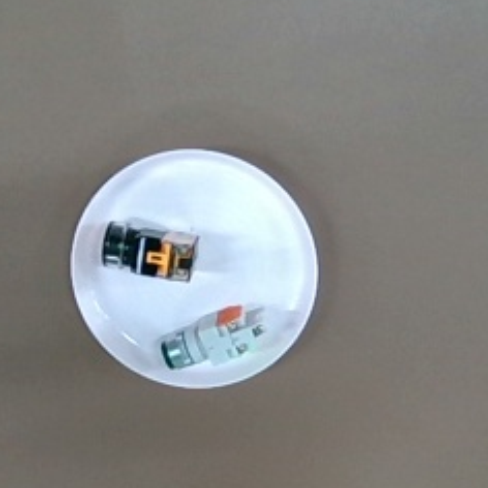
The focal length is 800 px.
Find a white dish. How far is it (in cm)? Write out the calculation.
Position in the image: (257, 257)
Endpoints: (141, 162), (248, 377)
Span in pixels = sqrt((248 - 141)**2 + (377 - 162)**2) = 240 px
Real span ~ 18.1 cm
Depth = focal length * real span / span in pixels = 800 * 18.1 / 240 = 60.3 cm
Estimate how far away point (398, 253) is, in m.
0.611
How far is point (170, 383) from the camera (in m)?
0.628
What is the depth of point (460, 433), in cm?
66.1
